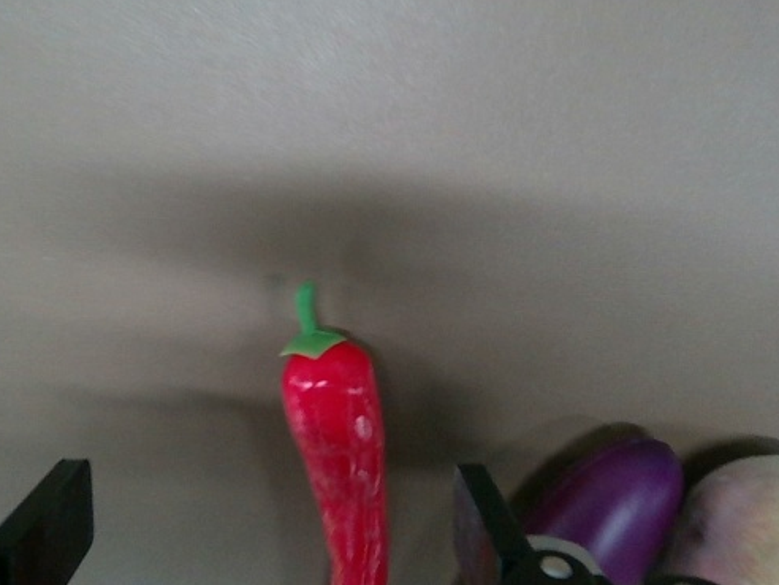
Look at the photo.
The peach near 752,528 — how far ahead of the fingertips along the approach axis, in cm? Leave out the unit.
1.8
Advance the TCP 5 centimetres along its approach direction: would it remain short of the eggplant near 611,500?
no
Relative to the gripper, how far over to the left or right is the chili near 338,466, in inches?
right: 0.7
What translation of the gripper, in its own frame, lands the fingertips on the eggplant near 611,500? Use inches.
right: 4.3, down: 1.0, forward: 1.4
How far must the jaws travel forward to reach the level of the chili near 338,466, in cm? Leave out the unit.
4.1
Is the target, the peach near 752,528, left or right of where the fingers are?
right
